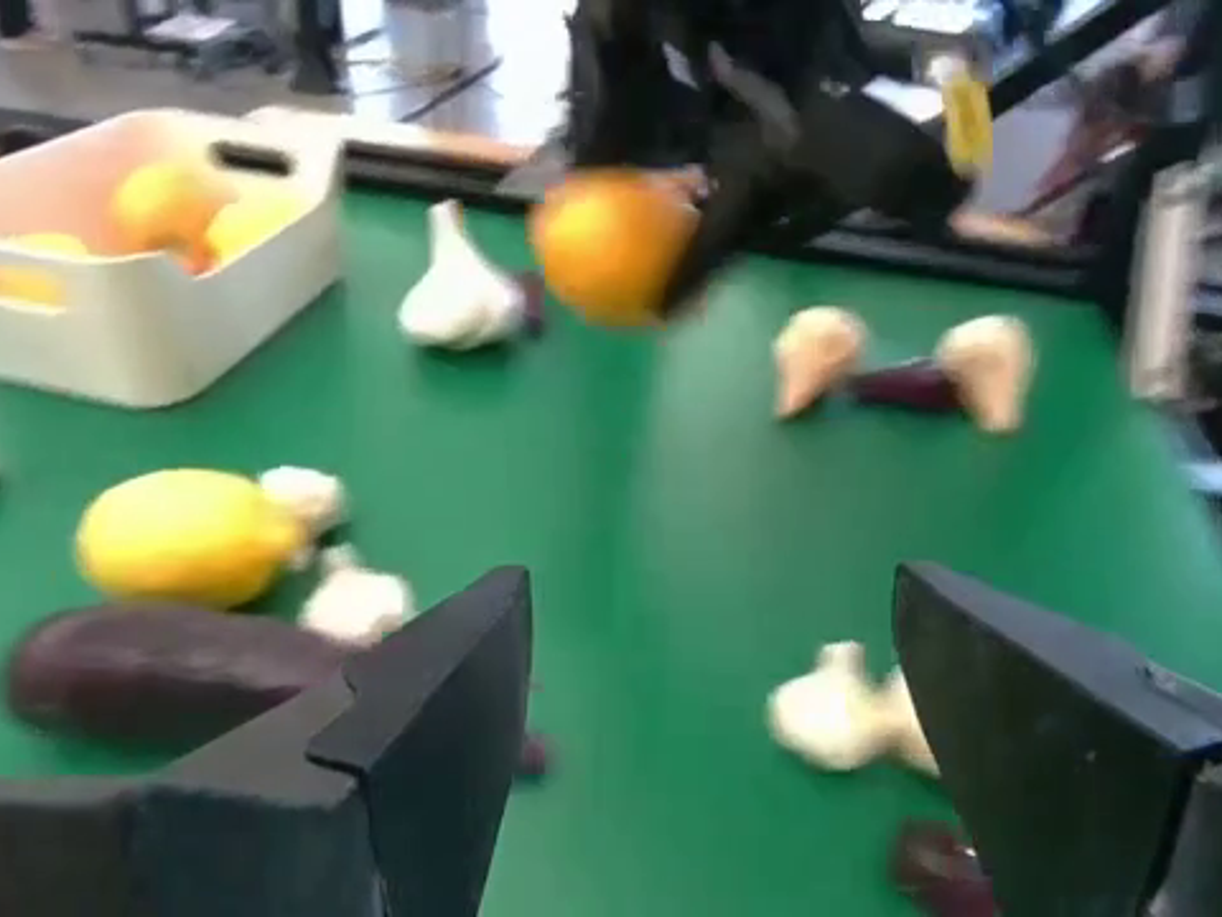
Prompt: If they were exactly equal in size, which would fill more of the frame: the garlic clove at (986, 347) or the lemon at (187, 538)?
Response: the lemon

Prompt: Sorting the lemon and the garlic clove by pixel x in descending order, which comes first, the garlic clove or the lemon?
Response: the garlic clove

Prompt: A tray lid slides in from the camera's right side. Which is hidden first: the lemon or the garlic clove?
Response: the garlic clove

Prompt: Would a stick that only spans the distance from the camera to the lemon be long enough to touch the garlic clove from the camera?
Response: no

